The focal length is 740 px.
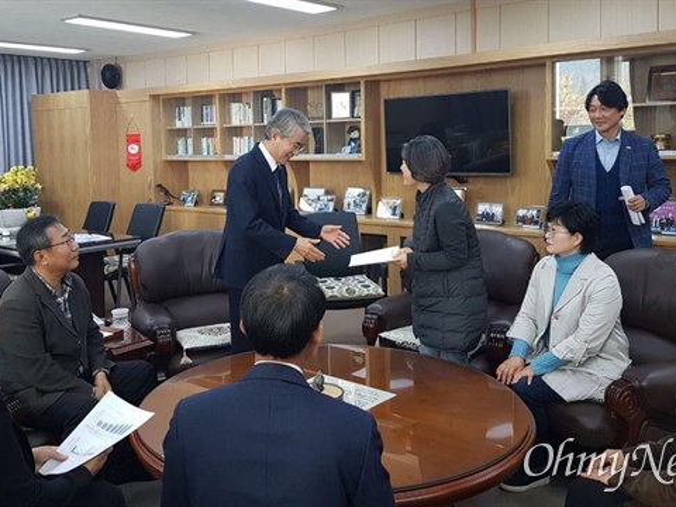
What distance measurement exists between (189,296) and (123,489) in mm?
1367

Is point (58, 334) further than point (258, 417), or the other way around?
point (58, 334)

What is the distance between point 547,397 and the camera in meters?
2.93

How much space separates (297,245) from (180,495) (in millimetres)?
2004

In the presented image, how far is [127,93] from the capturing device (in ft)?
28.4

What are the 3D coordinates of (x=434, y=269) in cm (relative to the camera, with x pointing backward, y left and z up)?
(-309, -40, -7)

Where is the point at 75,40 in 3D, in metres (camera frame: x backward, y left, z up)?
(-7.92, 2.81, 2.28)

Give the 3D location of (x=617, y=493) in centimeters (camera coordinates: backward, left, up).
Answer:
(-198, -75, -64)

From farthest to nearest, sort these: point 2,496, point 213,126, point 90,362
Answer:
point 213,126
point 90,362
point 2,496

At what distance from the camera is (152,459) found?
202 centimetres

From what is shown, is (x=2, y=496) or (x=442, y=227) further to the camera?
(x=442, y=227)

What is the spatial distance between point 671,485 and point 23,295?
2270 mm

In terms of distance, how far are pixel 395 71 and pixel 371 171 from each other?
99cm

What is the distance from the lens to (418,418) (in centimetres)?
224

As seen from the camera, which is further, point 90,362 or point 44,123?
point 44,123

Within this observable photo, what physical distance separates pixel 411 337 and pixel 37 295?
1.82 metres

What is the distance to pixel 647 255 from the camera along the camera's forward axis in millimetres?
3311

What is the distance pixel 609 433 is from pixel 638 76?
3.01 metres

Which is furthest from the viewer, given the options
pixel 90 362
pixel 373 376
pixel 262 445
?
pixel 90 362

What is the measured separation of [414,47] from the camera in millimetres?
6701

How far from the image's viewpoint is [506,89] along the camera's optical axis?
568 centimetres

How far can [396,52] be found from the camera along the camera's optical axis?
22.4ft

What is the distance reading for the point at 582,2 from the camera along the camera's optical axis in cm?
559
